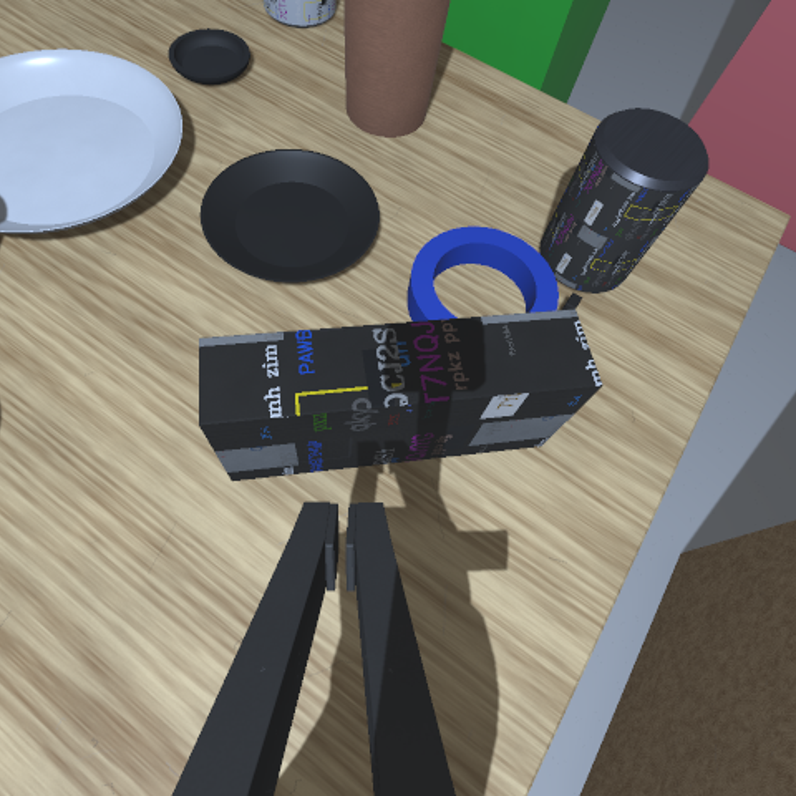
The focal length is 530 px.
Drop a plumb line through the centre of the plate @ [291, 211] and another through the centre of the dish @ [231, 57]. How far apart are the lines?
8.3 inches
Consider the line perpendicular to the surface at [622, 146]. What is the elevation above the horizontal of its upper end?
90 degrees
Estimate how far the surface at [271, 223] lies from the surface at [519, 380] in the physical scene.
9.9 inches
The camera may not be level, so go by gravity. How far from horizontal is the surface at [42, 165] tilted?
0 degrees
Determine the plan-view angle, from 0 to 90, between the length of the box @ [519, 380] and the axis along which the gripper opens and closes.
9 degrees
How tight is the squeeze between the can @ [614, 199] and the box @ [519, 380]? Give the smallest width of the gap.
3.8 inches
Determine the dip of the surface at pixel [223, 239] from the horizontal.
29 degrees
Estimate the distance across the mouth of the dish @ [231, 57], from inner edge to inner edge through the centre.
2.5 inches
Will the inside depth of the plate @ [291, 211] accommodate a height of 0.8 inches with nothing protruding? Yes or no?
no
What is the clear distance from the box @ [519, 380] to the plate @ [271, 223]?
3.5 inches
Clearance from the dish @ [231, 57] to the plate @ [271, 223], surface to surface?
4.2 inches
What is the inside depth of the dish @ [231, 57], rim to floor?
0.4 inches
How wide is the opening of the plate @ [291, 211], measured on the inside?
5.2 inches
